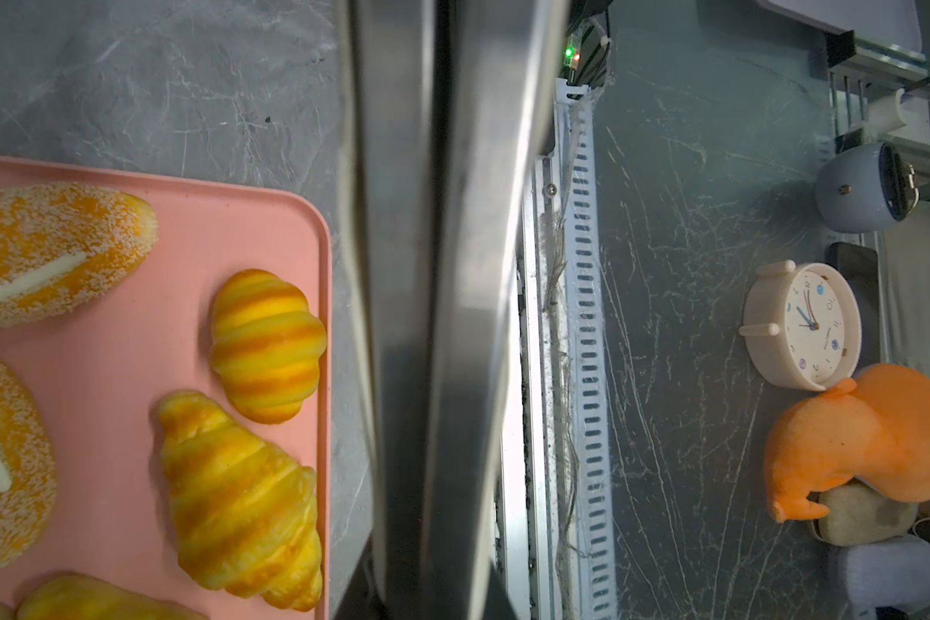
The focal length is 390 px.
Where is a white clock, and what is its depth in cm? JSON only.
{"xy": [800, 325], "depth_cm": 41.2}
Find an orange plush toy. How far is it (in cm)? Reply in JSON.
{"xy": [884, 438], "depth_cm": 37.3}
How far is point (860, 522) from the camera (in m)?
0.411
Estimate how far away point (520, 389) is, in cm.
33.8
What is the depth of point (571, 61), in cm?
36.8
